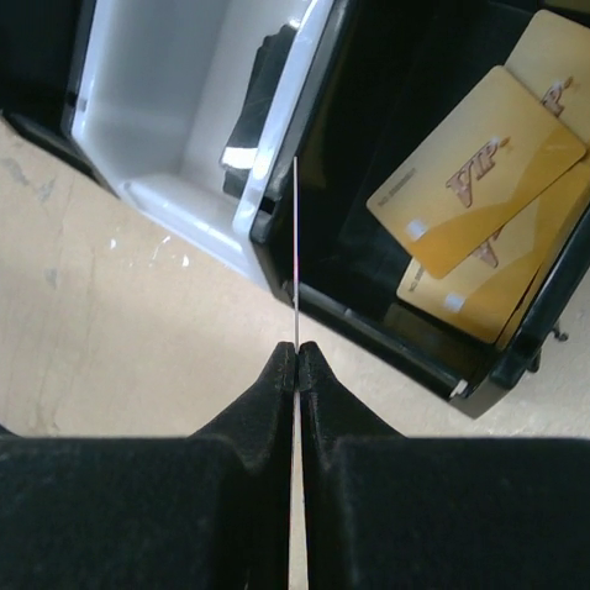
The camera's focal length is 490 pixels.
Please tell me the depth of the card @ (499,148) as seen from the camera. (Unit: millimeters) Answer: approximately 217 mm
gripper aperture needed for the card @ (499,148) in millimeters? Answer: approximately 54 mm
